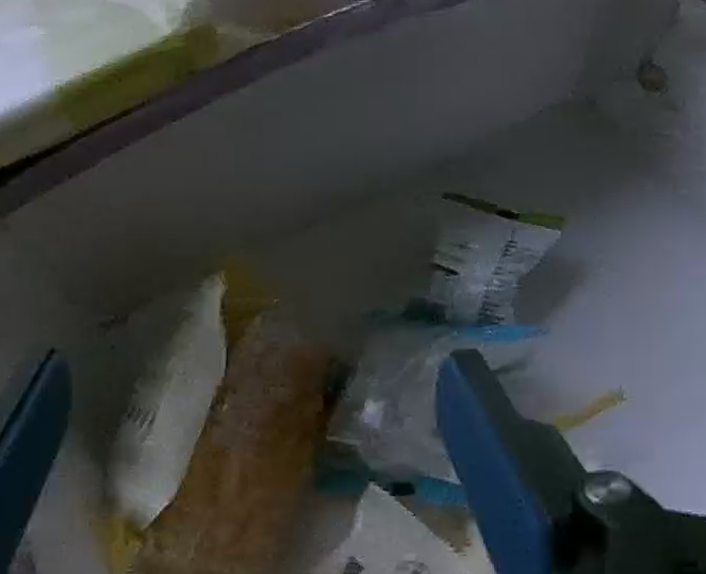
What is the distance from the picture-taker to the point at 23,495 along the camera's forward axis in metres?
0.088

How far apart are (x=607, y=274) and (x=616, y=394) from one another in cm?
6.0

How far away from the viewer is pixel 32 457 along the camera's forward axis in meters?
0.092

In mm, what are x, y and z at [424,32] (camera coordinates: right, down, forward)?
(30, -98, 243)

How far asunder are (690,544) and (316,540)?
0.191 m

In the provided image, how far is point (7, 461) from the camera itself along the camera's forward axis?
8.4 cm

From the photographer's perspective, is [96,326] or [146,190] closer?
[146,190]

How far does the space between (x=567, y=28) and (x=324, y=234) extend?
5.96 inches

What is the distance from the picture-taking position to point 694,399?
267 mm

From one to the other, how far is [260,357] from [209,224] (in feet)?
0.227

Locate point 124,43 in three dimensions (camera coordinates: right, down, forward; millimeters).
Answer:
(-72, -77, 189)

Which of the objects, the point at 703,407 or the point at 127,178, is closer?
the point at 127,178

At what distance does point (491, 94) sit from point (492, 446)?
235 mm

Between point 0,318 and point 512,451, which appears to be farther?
point 0,318

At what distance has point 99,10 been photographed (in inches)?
7.71

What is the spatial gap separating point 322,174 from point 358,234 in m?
0.034

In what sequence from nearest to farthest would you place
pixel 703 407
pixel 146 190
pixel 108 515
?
pixel 108 515, pixel 146 190, pixel 703 407

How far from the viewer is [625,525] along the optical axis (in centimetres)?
7.6

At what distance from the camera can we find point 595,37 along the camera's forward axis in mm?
292

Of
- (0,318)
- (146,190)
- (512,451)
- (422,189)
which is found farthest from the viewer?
(422,189)

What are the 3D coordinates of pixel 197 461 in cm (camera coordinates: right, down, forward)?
(-5.2, 6.2, 21.9)

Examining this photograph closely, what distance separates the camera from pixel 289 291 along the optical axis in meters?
0.293

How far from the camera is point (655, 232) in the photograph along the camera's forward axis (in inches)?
11.89
